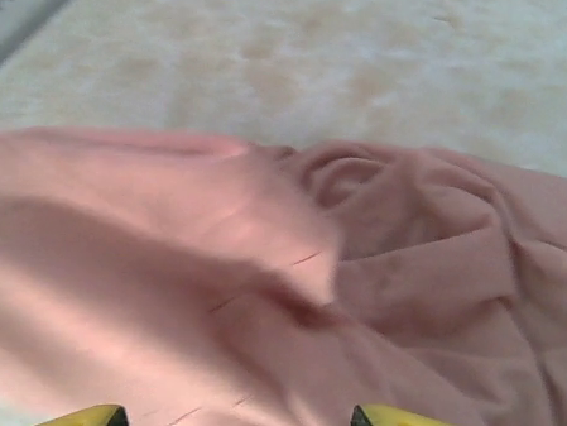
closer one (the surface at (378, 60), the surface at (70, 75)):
The surface at (378, 60)
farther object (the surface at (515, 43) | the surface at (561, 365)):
The surface at (515, 43)
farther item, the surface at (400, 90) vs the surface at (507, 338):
The surface at (400, 90)
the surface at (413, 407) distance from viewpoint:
10 inches
